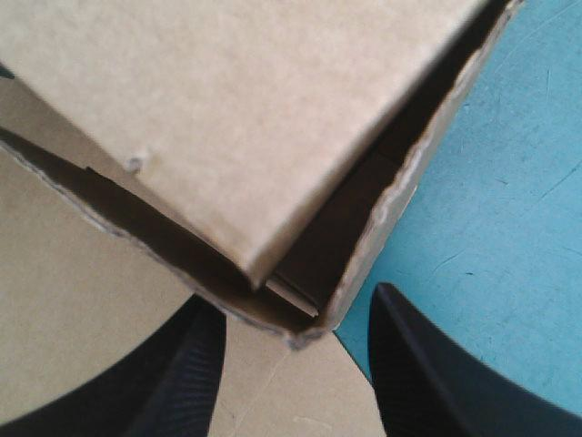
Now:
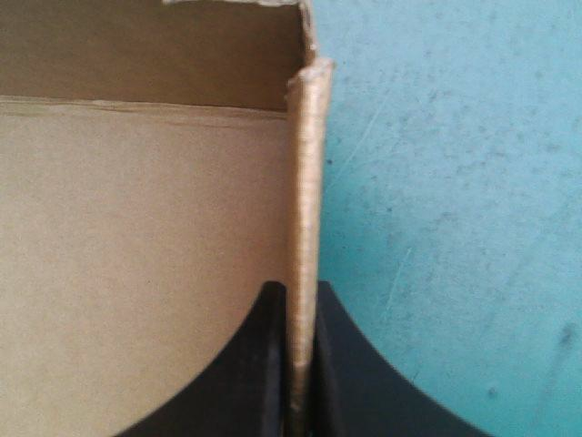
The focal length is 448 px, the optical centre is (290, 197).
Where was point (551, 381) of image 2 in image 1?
out of view
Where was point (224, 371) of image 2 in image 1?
on the gripper
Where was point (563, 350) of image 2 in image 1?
out of view
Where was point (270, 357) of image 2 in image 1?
on the gripper
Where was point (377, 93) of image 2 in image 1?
out of view
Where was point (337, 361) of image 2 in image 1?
on the gripper
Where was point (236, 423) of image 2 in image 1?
on the gripper
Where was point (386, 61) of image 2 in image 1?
out of view
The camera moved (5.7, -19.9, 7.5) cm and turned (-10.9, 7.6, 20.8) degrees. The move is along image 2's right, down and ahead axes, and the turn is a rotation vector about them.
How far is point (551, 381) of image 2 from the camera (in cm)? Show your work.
Match in image 1: out of view, so can't triangulate
Depth by eye ≈ 18.0 cm
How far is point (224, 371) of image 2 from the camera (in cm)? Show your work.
Match in image 1: it moves with the camera, so can't triangulate
Depth by eye ≈ 7.7 cm
